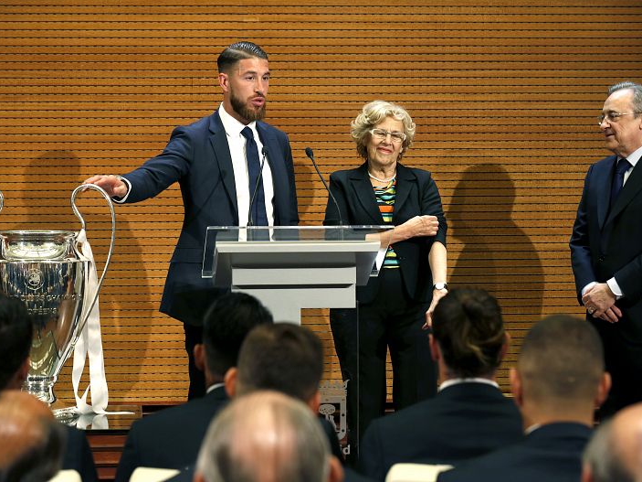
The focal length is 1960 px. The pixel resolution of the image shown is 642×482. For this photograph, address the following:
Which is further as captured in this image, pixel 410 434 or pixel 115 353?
pixel 115 353

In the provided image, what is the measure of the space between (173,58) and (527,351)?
22.4 feet

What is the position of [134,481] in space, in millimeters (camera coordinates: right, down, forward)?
(-410, 528, 4318)

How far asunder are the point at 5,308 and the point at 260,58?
139 inches

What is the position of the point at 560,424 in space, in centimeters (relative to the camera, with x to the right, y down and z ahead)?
(49, 38, 402)

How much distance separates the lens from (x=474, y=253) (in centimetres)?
1125

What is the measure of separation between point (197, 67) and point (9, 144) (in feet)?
3.74

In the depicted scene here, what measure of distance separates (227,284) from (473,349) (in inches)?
86.5

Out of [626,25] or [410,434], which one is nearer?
[410,434]

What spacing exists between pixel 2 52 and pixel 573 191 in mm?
3345

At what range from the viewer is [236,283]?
656 centimetres

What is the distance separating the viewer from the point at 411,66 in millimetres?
11139

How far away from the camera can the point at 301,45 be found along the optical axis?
36.4 ft

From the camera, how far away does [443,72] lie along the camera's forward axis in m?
11.2

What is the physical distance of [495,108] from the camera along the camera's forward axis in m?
11.2

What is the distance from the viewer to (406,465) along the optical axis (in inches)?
169

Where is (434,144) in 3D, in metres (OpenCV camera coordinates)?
(0.65, -0.55, 11.23)

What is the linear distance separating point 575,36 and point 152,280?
2.79 m

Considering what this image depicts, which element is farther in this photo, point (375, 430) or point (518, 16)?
point (518, 16)

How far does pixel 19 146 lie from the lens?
11.0m

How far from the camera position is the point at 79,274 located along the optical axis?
853 cm
